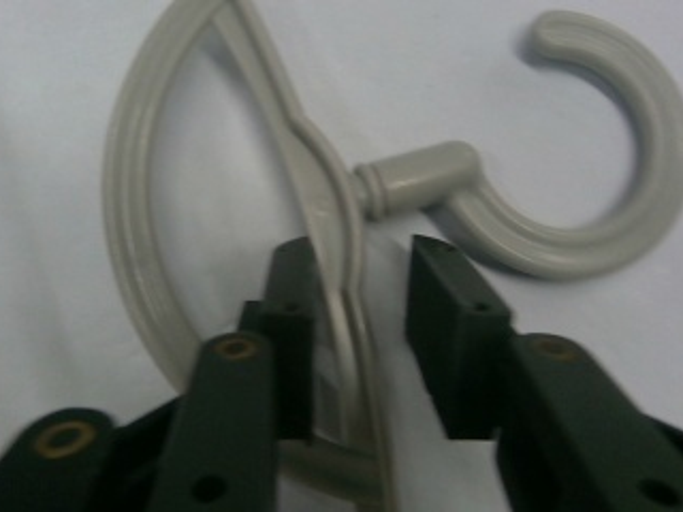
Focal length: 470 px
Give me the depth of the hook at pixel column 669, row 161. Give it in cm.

12 cm

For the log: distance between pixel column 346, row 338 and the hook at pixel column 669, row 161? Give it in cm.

9 cm

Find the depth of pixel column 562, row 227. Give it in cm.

12 cm

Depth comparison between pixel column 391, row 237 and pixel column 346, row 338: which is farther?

Pixel column 391, row 237

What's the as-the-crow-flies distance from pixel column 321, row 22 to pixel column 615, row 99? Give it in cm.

8 cm

